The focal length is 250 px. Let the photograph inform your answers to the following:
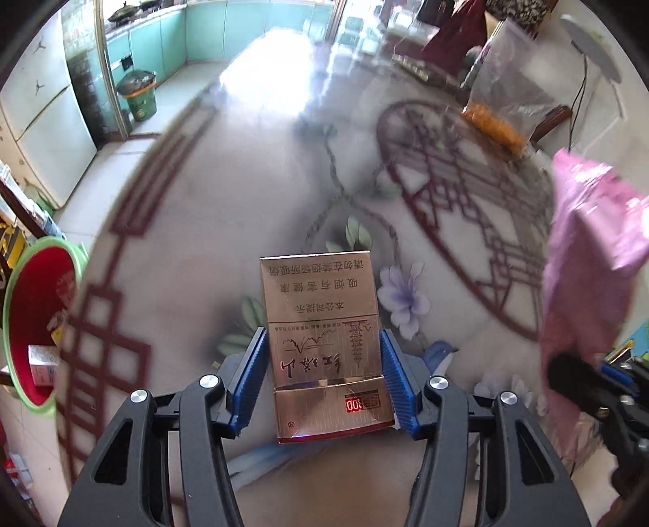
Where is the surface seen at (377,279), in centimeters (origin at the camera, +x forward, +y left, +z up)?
(17.5, -3.7, -0.5)

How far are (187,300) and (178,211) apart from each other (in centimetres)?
7.3

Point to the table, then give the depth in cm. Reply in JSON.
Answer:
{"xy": [203, 227], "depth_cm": 16.2}

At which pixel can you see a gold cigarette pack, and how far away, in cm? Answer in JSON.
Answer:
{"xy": [327, 345], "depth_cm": 11.1}

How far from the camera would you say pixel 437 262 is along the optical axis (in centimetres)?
19.4

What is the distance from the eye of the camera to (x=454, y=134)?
312mm

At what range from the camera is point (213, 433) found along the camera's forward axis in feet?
0.175

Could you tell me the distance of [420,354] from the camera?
159 mm

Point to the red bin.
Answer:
(41, 320)

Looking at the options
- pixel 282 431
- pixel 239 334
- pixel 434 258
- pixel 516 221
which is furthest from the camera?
pixel 516 221

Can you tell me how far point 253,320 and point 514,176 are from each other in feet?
1.504

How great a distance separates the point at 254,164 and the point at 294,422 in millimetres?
194

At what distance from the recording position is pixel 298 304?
116 mm

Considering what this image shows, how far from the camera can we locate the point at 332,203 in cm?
19.4

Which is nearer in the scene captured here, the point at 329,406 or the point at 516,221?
the point at 329,406

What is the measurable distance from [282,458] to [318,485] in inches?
1.17

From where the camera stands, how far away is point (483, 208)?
24.6 cm

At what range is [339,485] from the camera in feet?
0.373

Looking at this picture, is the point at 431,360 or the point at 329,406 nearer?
the point at 329,406

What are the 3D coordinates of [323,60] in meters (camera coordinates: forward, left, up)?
(0.338, 0.002, 0.395)
